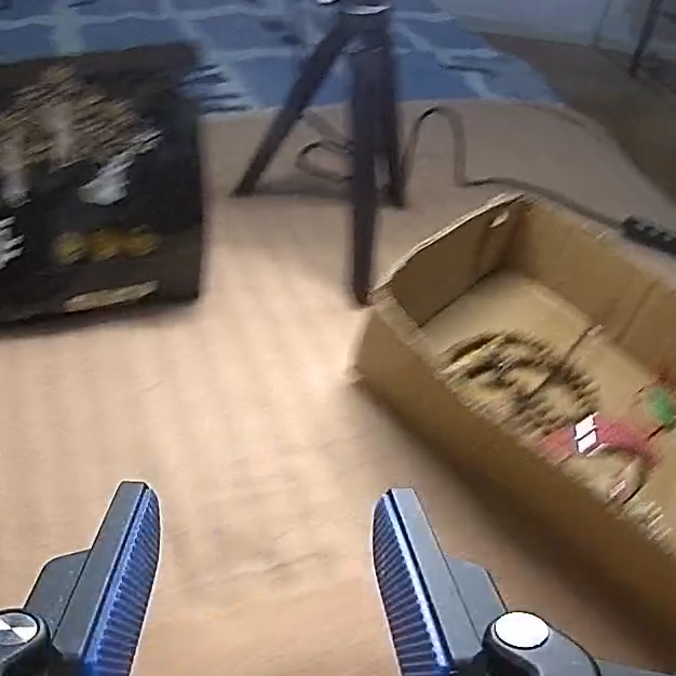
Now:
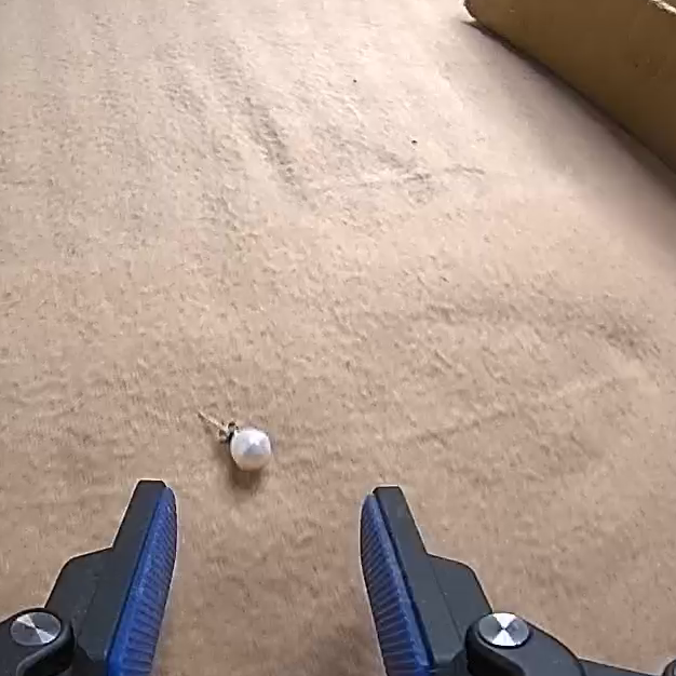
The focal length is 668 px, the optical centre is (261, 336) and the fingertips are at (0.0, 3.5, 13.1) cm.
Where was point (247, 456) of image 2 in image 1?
out of view
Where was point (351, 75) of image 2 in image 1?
[240, 471]
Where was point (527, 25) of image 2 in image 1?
[395, 397]
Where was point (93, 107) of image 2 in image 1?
[52, 513]
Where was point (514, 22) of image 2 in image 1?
[389, 389]
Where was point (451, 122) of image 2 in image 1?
[314, 509]
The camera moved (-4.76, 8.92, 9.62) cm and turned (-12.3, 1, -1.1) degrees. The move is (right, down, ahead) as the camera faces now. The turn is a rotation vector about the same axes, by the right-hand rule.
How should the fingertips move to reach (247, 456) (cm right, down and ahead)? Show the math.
Match in image 1: out of view, so can't triangulate
Depth ≈ 14.2 cm
Right of the camera = (x − centre x) × depth ÷ focal length = (247 − 261) × 14.2 ÷ 668 = -0.3 cm
Down from the camera = (y − centre y) × depth ÷ focal length = (456 − 336) × 14.2 ÷ 668 = 2.6 cm
Offset = (right, down, depth) − fingertips = (-0.3, 2.6, 14.2) − (0.0, 3.5, 13.1) = (-0.3, -0.9, 1.1) cm
Would closing now pinch that exact spot? maybe
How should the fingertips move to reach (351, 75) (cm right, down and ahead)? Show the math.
Match in image 1: (240, 471)
Lens distortion: too large to triangulate
Depth ≈ 22.4 cm
Right of the camera ≈ 3.2 cm
Down from the camera ≈ -9.3 cm
Offset = (right, down, depth) − fingertips = (3.2, -9.3, 22.4) − (0.0, 3.5, 13.1) = (3.2, -12.8, 9.3) cm
Would closing now pinch that exact spot? no
